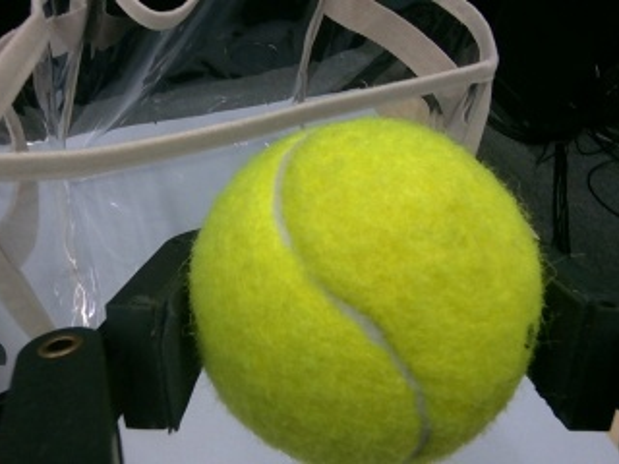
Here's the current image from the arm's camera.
Answer this for the image: point (556, 126) closer to the camera than point (74, 78)? Return a boolean.
false

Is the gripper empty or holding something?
Holding something

What's the 3D distance point (74, 78) to point (312, 401) in cm? Tell me briefly.
Between point (74, 78) and point (312, 401), the distance is 31.1 cm.

Range to the yellow tennis ball at (368, 290) in cm? Use a full sentence.
The yellow tennis ball at (368, 290) is at a depth of 5.7 cm.

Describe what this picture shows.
A bright yellow-green tennis ball is held between dark gripper fingers in front of a clear plastic bag with beige trim.

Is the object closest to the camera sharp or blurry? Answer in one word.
Sharp

How far do you reckon point (552, 316) is from the yellow tennis ball at (368, 290) in cm? Reply in plain English.
Straight-line distance, point (552, 316) to the yellow tennis ball at (368, 290): 4.3 cm.

